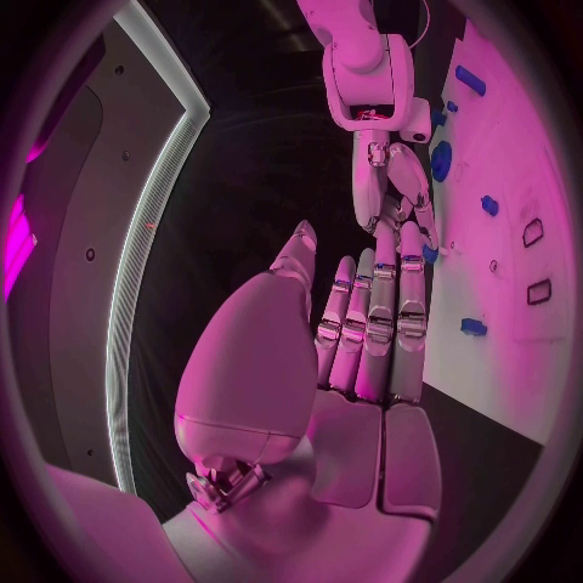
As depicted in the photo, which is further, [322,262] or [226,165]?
[226,165]

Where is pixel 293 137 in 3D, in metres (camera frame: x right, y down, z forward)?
(-0.006, -0.685, 0.769)

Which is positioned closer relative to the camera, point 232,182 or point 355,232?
point 355,232

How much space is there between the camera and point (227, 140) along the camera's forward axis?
937mm

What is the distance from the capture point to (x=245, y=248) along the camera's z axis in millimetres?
778

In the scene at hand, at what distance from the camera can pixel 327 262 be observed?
657 millimetres

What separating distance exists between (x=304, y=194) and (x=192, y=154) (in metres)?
1.136

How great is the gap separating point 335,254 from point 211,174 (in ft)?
3.079

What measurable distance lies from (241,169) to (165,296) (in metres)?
0.844

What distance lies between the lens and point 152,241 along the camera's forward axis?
106.3 centimetres

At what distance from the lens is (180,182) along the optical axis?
3.462 feet

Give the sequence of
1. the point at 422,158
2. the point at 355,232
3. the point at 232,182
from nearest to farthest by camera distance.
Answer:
1. the point at 422,158
2. the point at 355,232
3. the point at 232,182

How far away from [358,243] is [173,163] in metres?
1.542

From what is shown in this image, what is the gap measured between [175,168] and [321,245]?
138.6 centimetres

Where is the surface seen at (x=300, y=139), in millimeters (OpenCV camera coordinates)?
(34, -666, 755)

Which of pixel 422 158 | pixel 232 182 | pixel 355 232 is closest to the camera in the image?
pixel 422 158

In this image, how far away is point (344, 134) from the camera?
2.251ft

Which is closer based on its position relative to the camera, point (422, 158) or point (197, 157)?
point (422, 158)

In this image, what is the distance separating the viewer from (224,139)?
95.3 centimetres

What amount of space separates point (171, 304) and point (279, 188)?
887 millimetres

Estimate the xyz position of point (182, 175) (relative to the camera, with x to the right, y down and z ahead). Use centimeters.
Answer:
(-92.9, -77.6, 106.0)

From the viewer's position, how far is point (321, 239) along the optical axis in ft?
2.200

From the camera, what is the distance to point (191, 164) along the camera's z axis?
1.043 meters
